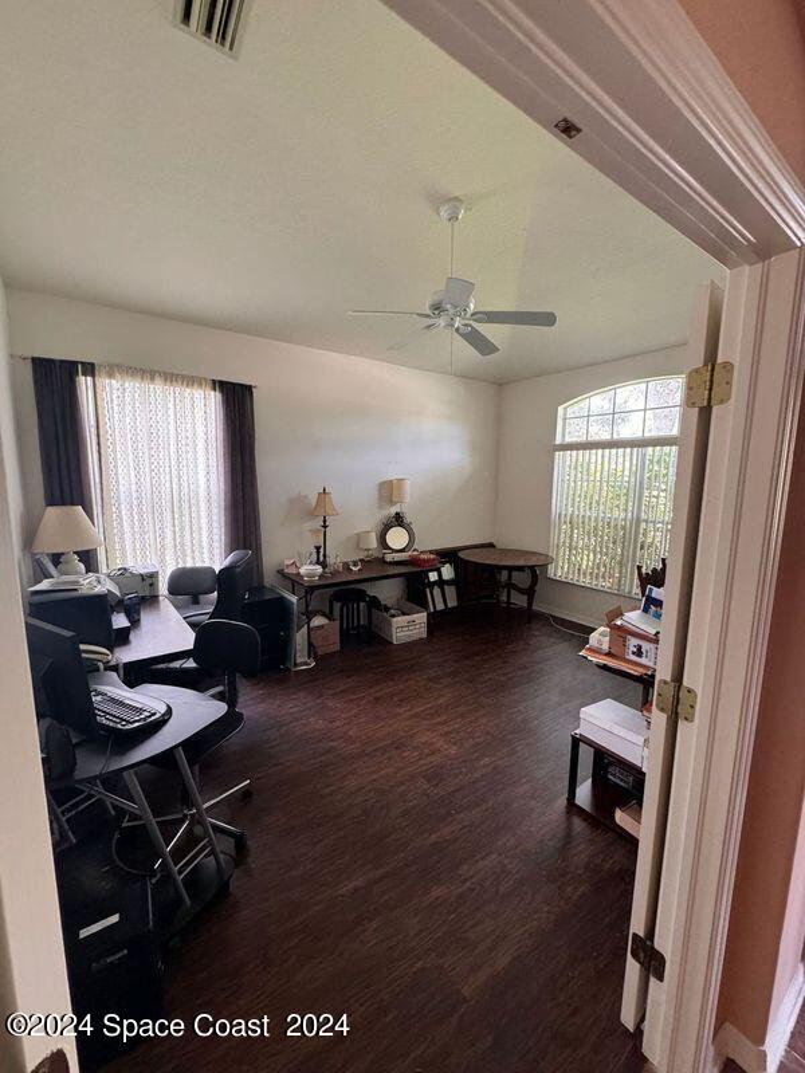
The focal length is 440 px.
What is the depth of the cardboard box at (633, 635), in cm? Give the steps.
Edge pixels: (636, 609), (636, 664)
Actual size ≈ 24.4 cm
Size in pixels = 664 - 609 = 55 px
Depth = focal length · actual size / size in pixels = 440 · 24.4 / 55 = 195.2 cm
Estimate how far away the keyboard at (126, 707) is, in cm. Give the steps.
Edge pixels: (91, 702), (171, 714)
Actual size ≈ 28.3 cm
Size in pixels = √((171 - 91)² + (714 - 702)²) = 81 px
Depth = focal length · actual size / size in pixels = 440 · 28.3 / 81 = 153.7 cm
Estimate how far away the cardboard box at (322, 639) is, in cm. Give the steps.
Edge pixels: (323, 616), (323, 656)
Actual size ≈ 36.1 cm
Size in pixels = 656 - 616 = 40 px
Depth = focal length · actual size / size in pixels = 440 · 36.1 / 40 = 397.1 cm
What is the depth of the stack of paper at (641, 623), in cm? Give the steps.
Edge pixels: (623, 614), (660, 632)
Actual size ≈ 17.9 cm
Size in pixels = √((660 - 623)² + (632 - 614)²) = 41 px
Depth = focal length · actual size / size in pixels = 440 · 17.9 / 41 = 192.1 cm
